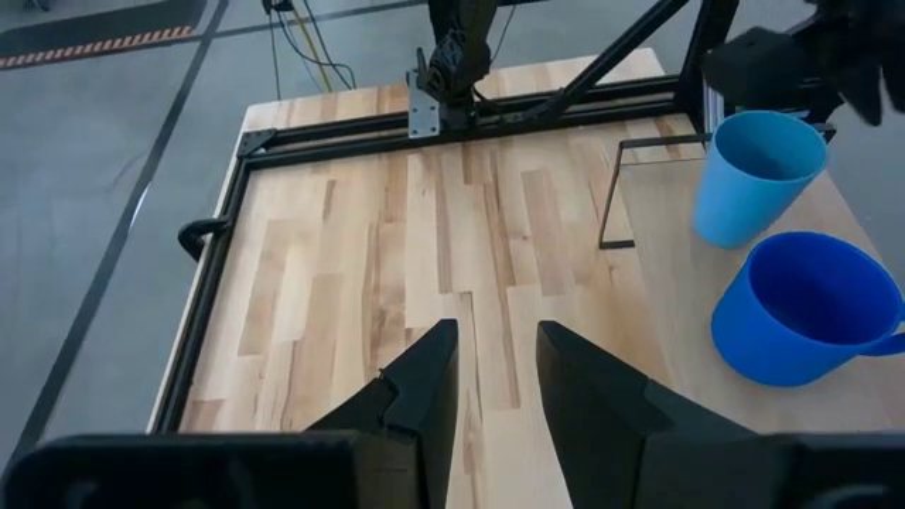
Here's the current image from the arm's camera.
The horizontal offset in the image from the tool tip to the mug at pixel <813, 303> is 25.7 cm to the right.
The z-distance from the camera to the mug at pixel <813, 303> is 33.9 cm.
